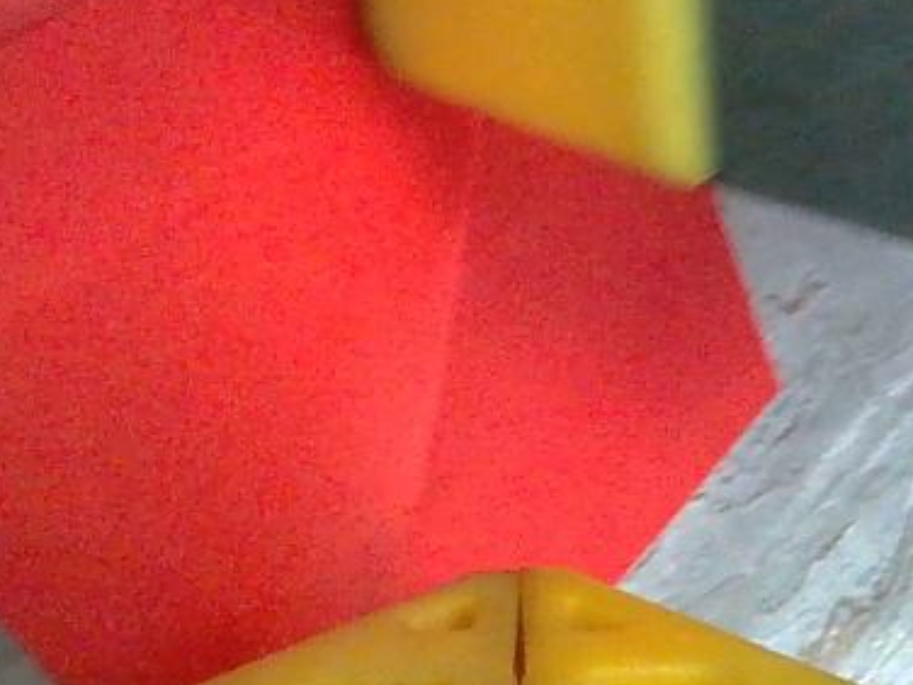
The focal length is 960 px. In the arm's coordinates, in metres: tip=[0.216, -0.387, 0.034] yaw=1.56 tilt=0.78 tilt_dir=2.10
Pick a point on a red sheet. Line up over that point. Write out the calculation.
Red sheet: at (224, 341)
Going straight down, the gripper lands at: (406, 564)
Gap right in the picture: about -0.021 m
Gap up in the picture: about 0.028 m
Picture right, in the arm's axes = (cos(yaw), sin(yaw)) = (cos(1.56), sin(1.56)) = (0.011, 1.000)
Picture up, in the arm's axes = (-sin(yaw), cos(yaw)) = (-1.000, 0.011)
Move = gap right * picture right + gap up * picture up = -0.021 * (0.011, 1.000) + 0.028 * (-1.000, 0.011) = (-0.028, -0.021) m
Target = tip + move = (0.216, -0.387) + (-0.028, -0.021) = (0.188, -0.408) m
Distance to move = sqrt((-0.028)^2 + (-0.021)^2) = 0.035 m
Lined up already (within 0.02 m)? 0.035 >= 0.02, so no
